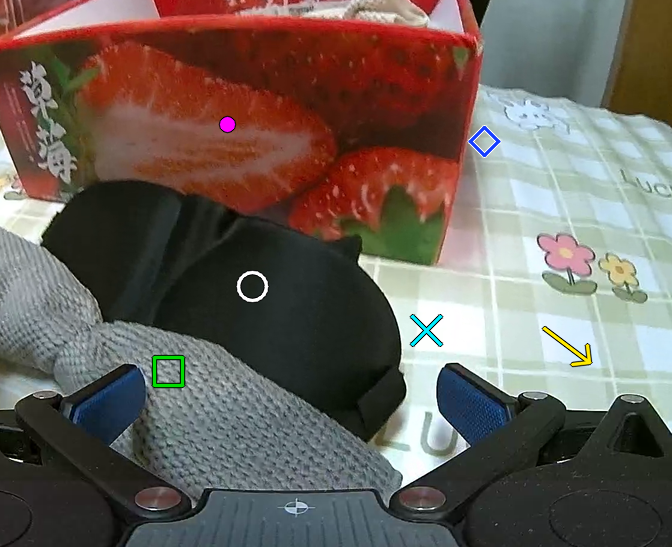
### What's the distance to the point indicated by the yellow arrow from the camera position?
approx. 7.9 inches

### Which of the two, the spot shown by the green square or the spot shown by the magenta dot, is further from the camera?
the spot shown by the magenta dot

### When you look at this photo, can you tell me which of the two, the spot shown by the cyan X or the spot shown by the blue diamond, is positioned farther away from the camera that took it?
the spot shown by the blue diamond

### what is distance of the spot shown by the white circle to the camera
approx. 7.5 inches

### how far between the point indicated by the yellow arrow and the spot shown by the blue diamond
approx. 8.5 inches

